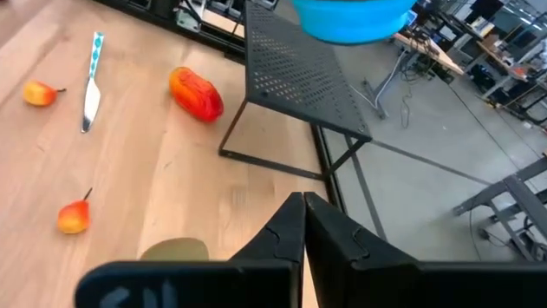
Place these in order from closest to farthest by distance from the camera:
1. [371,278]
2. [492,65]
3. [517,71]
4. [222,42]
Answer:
[371,278], [222,42], [517,71], [492,65]

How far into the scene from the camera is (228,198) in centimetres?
41.2

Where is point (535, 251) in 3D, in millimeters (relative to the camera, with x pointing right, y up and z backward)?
(2057, -763, -2170)

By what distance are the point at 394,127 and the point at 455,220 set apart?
3.536 feet

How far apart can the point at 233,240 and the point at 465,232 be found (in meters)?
2.629

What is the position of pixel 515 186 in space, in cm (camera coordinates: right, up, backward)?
(187.0, -25.5, -213.4)

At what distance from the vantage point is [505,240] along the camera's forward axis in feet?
8.355

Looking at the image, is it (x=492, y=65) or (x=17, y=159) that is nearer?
(x=17, y=159)

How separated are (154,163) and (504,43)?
6.118 m

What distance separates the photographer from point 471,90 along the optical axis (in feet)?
17.658

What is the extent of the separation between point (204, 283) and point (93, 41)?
22.89 inches

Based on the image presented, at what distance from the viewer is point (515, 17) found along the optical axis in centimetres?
438.8

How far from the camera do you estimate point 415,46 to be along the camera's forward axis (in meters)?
2.370

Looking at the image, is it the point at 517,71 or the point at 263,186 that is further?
the point at 517,71

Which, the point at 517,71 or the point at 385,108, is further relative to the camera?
the point at 517,71

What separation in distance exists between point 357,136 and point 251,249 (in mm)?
406

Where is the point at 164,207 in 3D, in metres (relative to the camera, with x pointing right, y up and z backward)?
(-0.140, -0.069, -0.358)

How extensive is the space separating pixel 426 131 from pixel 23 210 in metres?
3.733

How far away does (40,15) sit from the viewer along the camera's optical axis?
46.4 cm

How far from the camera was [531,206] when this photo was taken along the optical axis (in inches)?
80.69

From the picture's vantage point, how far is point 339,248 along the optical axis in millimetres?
63

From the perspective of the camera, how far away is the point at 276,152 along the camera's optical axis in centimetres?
52.5

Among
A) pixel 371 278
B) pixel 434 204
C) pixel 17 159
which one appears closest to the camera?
pixel 371 278
